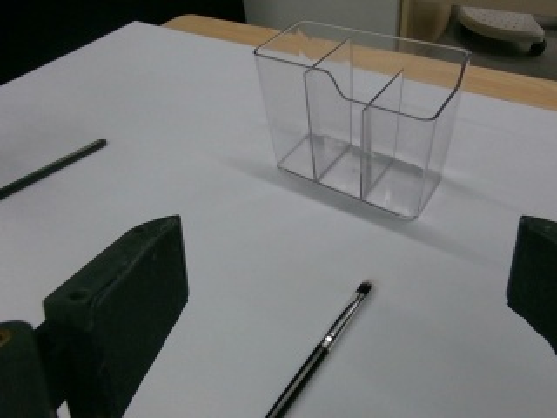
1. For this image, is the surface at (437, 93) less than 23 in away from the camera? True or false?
True.
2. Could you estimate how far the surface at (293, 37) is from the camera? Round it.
About 28 cm.
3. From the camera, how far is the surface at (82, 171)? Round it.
About 36 cm.
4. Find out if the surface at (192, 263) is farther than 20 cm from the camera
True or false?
True.
